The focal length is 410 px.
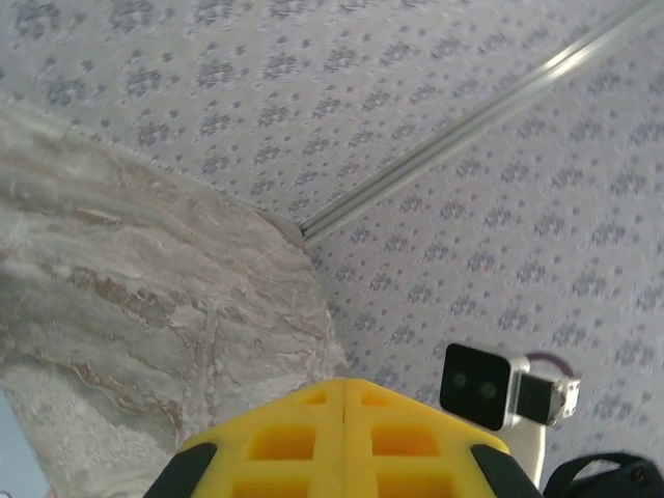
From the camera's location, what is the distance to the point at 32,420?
0.32 metres

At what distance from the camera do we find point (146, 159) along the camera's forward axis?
58.8cm

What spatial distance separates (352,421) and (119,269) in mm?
457

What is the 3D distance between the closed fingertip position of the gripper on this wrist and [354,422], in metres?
0.02

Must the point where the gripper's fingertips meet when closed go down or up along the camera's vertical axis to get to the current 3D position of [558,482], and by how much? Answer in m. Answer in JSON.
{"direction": "down", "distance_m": 0.111}

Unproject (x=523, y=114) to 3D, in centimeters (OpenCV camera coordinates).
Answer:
(34.8, -25.2, 75.5)

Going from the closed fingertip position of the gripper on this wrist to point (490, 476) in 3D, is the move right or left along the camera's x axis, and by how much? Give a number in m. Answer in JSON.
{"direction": "right", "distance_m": 0.020}

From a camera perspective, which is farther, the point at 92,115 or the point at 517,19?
the point at 517,19

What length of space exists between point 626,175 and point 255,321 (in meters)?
0.63

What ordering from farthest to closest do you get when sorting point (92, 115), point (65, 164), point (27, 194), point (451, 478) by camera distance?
point (92, 115) > point (65, 164) > point (27, 194) > point (451, 478)

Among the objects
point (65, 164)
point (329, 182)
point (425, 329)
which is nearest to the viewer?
point (65, 164)

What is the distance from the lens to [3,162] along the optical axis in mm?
405

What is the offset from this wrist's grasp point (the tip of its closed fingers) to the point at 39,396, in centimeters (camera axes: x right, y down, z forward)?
(-24.4, 8.5, 23.6)

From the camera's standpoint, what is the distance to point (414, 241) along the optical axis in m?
0.82

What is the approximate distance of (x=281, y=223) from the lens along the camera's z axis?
32.67 inches

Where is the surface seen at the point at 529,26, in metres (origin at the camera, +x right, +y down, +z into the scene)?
(0.310, -0.359, 0.647)

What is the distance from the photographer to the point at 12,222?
382 millimetres

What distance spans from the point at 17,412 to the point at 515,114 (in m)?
0.83

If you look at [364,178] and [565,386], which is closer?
[565,386]

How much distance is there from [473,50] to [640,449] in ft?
2.12

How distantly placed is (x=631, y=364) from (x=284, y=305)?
540 mm

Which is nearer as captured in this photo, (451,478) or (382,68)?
(451,478)

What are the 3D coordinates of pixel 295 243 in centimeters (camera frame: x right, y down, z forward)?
(-8.6, -1.3, 83.4)

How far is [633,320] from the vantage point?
60.9 centimetres

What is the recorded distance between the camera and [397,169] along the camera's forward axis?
0.84 m

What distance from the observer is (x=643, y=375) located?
59.0cm

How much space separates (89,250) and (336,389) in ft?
1.45
